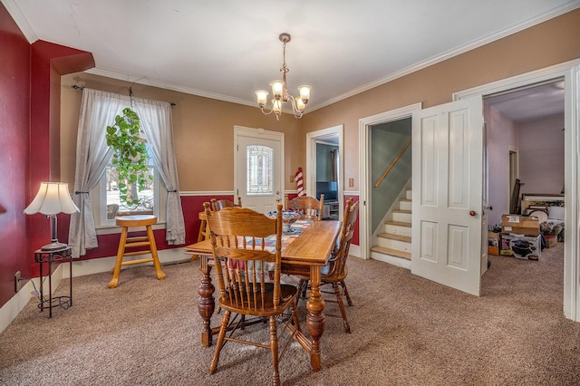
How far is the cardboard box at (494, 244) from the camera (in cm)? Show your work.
Edges: (493, 232), (493, 255)
Real size ≈ 39.6 cm
Apparent size = 255 − 232 = 23 px
Focal length ≈ 250 px
Depth = focal length × real size ÷ apparent size = 250 × 39.6 ÷ 23 = 430.4 cm
